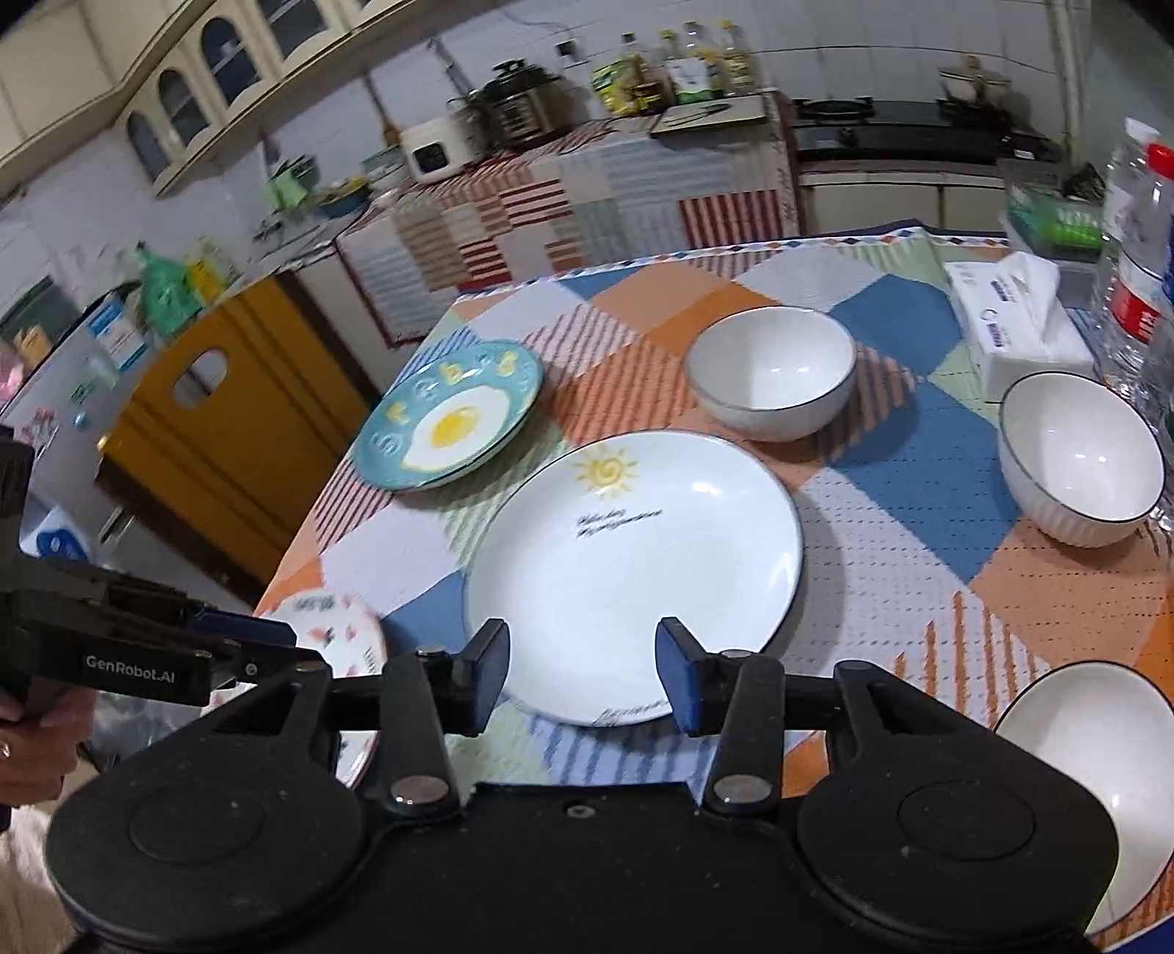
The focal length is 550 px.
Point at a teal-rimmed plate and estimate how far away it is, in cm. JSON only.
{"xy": [450, 415], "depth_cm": 51.0}
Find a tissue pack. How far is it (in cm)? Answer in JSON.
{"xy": [1012, 336], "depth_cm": 27.1}
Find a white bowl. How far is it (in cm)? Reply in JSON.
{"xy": [768, 372], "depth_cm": 37.6}
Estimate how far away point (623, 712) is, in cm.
26.2
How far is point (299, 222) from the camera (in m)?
1.860
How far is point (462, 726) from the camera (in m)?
0.095
